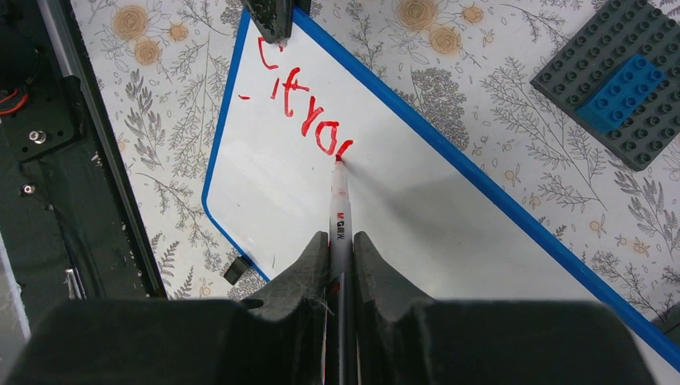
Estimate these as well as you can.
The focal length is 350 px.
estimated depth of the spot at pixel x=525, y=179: 32 cm
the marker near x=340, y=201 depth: 16 cm
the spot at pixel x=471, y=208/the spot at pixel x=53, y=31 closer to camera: the spot at pixel x=471, y=208
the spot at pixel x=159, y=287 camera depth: 34 cm
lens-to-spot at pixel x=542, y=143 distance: 33 cm
